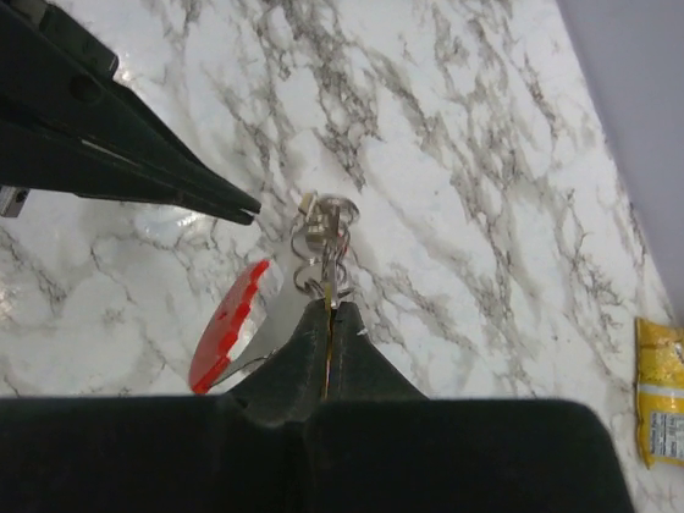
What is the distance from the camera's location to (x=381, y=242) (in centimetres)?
45.6

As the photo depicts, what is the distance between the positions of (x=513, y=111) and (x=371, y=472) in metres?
0.551

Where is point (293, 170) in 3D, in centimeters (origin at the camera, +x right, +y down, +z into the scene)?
(-4.3, -7.7, 43.1)

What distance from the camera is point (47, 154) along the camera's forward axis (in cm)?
14.3

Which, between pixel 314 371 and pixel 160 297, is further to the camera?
pixel 160 297

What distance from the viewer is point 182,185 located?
17.6 centimetres

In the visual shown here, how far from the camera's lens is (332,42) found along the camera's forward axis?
451mm

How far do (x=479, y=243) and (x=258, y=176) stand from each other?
9.24 inches

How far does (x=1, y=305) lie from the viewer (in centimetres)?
35.1

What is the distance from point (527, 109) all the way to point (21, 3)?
19.33 inches

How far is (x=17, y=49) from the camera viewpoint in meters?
0.126

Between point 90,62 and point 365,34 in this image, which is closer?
point 90,62

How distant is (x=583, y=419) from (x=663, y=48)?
58.9 cm

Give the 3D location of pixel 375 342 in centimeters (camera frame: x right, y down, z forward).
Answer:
(3.1, 8.0, 44.8)

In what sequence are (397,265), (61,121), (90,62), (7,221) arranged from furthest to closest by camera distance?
(397,265) > (7,221) > (90,62) > (61,121)

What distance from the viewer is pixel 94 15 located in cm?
38.2

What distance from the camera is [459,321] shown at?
48.0 centimetres
